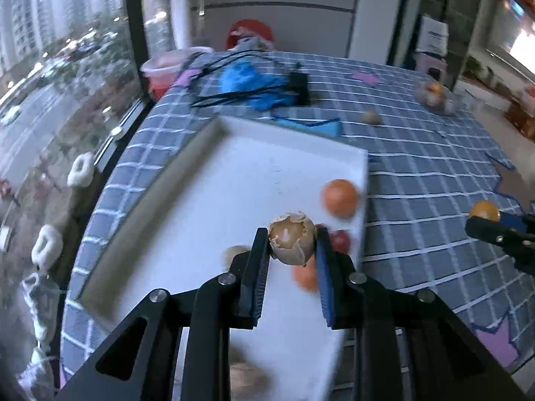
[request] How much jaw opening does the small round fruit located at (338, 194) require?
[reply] 1.4 in
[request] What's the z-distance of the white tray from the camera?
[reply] 10.5 in
